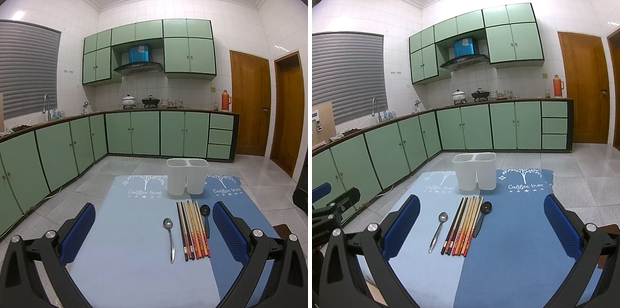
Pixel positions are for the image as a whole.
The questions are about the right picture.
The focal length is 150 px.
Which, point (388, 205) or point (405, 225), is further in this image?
point (388, 205)

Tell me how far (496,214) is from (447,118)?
7.102 feet

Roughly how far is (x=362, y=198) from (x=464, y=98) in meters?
2.106

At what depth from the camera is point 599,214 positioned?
72.2cm

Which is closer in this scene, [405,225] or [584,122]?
[405,225]

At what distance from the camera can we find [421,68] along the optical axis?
2340mm

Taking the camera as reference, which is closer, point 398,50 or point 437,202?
point 437,202

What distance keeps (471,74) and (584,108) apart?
209.4 centimetres

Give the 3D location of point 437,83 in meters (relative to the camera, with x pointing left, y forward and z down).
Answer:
(0.617, 2.801, -1.436)

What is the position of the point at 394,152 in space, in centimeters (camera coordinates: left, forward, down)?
(87.2, 169.0, -1.9)

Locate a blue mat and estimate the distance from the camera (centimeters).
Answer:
(518, 239), 30.9 centimeters

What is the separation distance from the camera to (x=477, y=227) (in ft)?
1.220

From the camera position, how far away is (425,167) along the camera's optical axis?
2.164 meters

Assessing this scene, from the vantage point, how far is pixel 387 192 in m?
1.598

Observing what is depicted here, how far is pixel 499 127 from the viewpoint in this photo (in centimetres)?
210.8

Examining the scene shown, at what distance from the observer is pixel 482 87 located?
2.471 metres

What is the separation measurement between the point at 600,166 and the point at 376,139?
104.49 inches

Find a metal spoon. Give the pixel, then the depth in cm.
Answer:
(438, 229), 37.9 cm

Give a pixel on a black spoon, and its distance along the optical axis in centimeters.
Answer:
(486,207), 43.5 centimeters

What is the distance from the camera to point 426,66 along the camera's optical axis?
228.8cm

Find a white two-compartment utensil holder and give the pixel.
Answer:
(474, 171)
